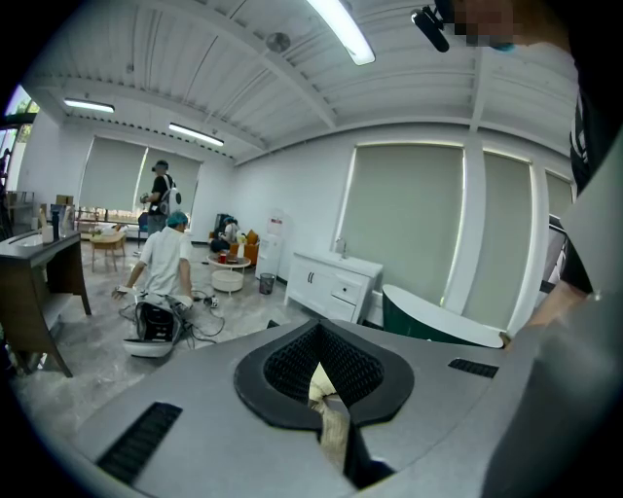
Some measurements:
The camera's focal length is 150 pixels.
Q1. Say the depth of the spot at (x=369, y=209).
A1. 189 cm.

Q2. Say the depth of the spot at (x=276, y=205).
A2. 280 cm.

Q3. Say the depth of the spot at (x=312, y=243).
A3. 227 cm.

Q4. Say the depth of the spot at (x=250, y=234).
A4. 301 cm.

